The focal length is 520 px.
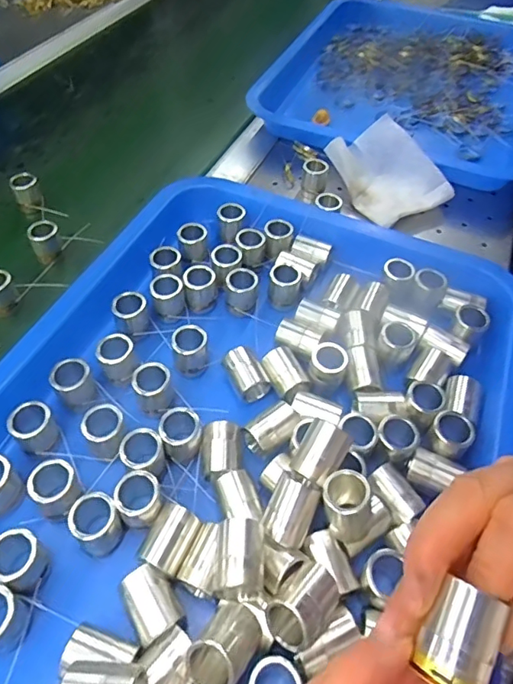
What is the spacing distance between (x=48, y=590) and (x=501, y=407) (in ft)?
0.910

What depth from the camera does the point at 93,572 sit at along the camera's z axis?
0.290 m

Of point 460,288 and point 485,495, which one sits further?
point 460,288

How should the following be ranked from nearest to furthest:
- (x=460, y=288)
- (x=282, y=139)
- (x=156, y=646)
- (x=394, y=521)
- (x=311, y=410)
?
(x=156, y=646) → (x=394, y=521) → (x=311, y=410) → (x=460, y=288) → (x=282, y=139)

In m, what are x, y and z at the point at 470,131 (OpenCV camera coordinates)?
(0.235, -0.231, 0.542)

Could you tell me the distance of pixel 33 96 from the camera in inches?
23.16

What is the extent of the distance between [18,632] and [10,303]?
218mm

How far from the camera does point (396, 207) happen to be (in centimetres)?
45.6

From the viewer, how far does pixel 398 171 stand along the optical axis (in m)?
0.472

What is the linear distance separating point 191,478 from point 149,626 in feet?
0.245

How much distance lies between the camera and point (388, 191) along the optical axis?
1.530ft

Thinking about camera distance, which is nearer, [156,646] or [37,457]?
[156,646]

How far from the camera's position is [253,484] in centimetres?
30.2

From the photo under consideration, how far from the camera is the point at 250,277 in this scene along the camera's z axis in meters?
0.373

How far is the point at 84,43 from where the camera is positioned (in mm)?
681

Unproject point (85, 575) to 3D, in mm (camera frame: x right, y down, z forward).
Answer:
(-88, 118, 289)

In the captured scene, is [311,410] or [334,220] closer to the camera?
[311,410]

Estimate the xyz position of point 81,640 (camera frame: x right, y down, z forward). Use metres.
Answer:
(-0.079, 0.133, 0.257)

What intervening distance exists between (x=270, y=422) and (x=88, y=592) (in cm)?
12.7

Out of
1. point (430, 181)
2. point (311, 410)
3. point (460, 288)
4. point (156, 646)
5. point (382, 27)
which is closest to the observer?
point (156, 646)

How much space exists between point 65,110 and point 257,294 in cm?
36.9

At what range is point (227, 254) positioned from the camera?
1.265 ft

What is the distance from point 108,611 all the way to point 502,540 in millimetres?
195
